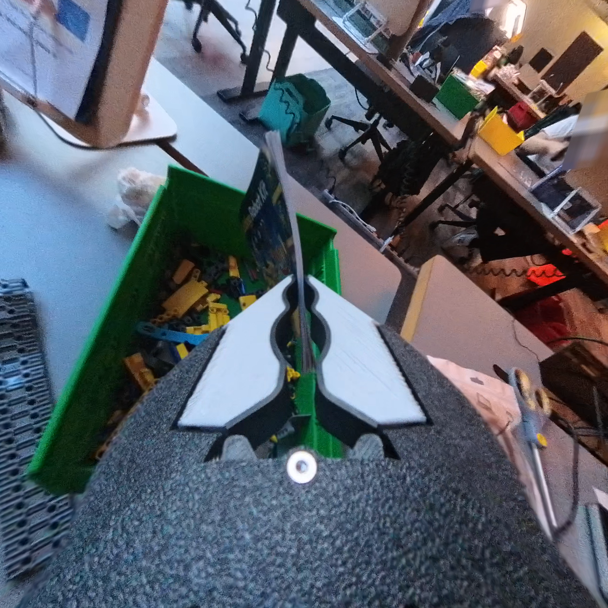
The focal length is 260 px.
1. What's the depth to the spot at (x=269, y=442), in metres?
about 0.271 m
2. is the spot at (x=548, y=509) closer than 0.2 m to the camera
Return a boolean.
false
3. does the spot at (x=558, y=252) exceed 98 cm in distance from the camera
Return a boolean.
true
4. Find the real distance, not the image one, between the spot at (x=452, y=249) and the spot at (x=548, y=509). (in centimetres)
about 218.5 cm
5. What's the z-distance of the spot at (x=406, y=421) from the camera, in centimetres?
about 6.5 cm
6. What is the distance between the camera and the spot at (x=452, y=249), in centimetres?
about 213.7 cm
